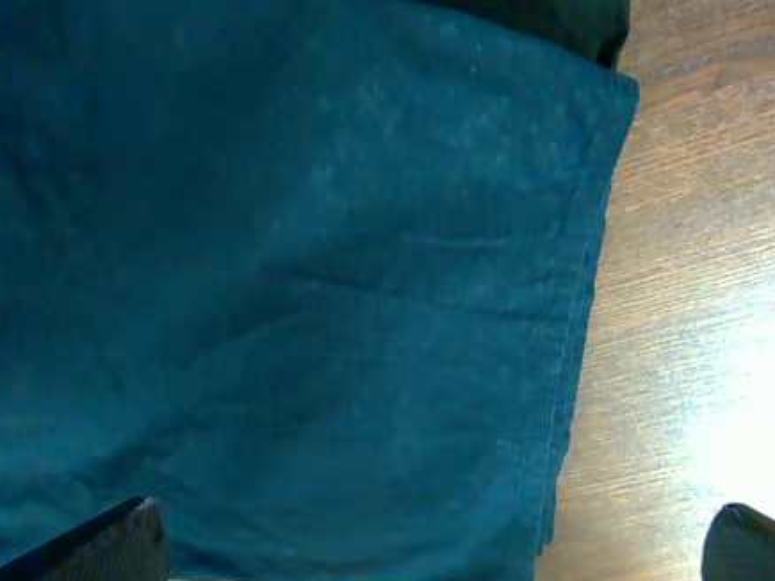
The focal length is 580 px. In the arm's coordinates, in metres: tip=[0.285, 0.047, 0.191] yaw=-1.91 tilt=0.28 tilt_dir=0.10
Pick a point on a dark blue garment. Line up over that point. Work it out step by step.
Dark blue garment: at (236, 207)
Going straight down, the gripper lands at: (484, 318)
Error right in the picture ~ -0.123 m
Error up in the picture ~ 0.053 m
Picture right, in the arm's axes = (cos(yaw), sin(yaw)) = (cos(-1.91), sin(-1.91)) = (-0.333, -0.943)
Picture up, in the arm's axes = (-sin(yaw), cos(yaw)) = (0.943, -0.333)
Move = error right * picture right + error up * picture up = -0.123 * (-0.333, -0.943) + 0.053 * (0.943, -0.333) = (0.091, 0.098) m
New position = tip + move = (0.285, 0.047) + (0.091, 0.098) = (0.376, 0.145) m
Length of the move = sqrt(0.091**2 + 0.098**2) = 0.134 m
Lined up already (within 0.02 m)? 0.134 >= 0.02, so no
